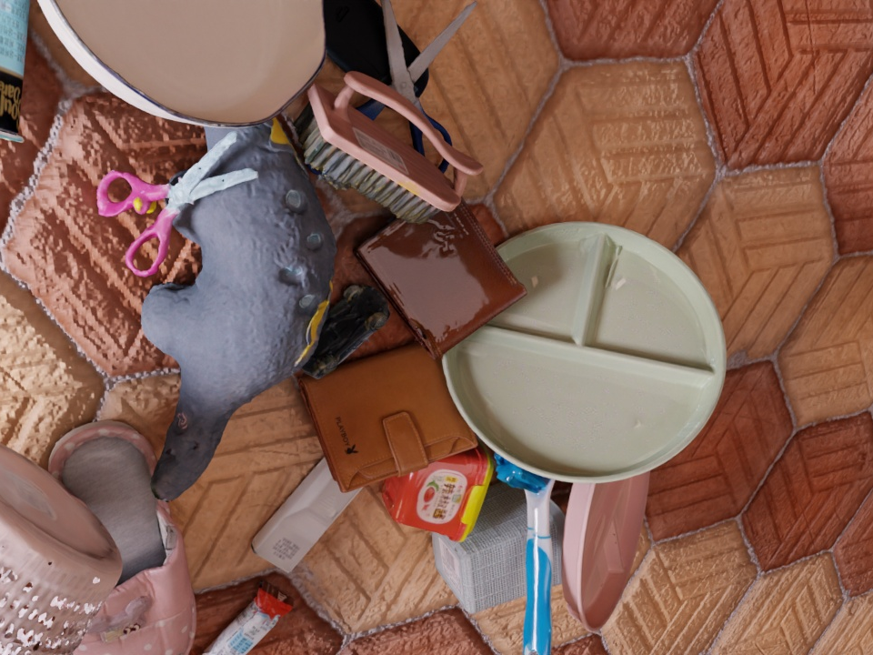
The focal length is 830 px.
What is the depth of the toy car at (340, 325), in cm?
69.2
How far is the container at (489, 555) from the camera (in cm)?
82.6
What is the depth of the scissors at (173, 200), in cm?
56.3
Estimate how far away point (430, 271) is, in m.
0.678
